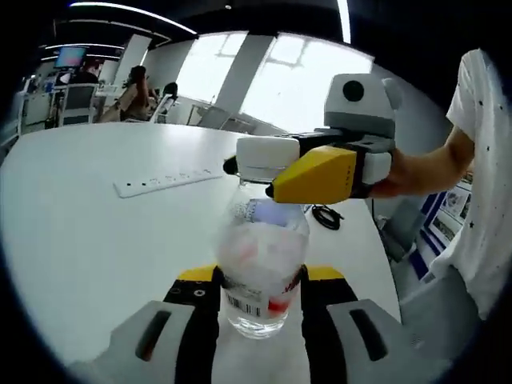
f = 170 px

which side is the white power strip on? Left.
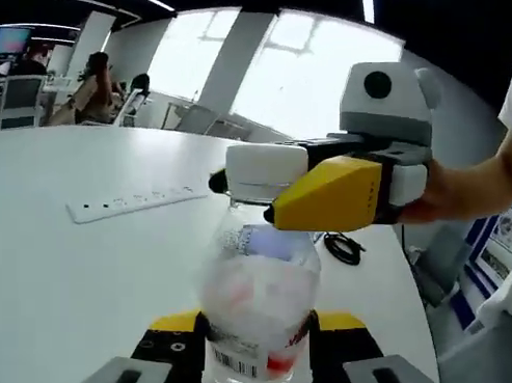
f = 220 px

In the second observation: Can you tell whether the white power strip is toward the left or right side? Left.
